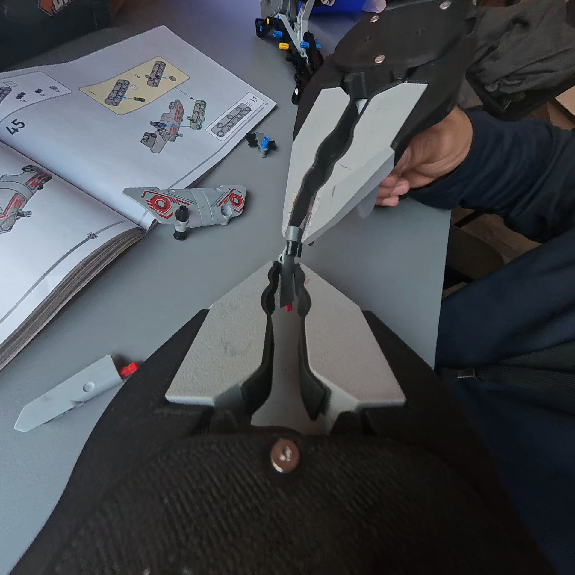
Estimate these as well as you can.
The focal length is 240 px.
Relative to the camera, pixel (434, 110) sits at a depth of 11.9 cm.
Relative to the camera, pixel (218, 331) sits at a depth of 8.5 cm.
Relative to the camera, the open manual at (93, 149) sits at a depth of 15.4 cm.
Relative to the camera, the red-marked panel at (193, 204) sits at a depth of 15.4 cm.
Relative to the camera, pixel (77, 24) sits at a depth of 18.6 cm.
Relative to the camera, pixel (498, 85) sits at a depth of 71.0 cm.
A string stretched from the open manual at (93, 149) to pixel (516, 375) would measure 35.3 cm.
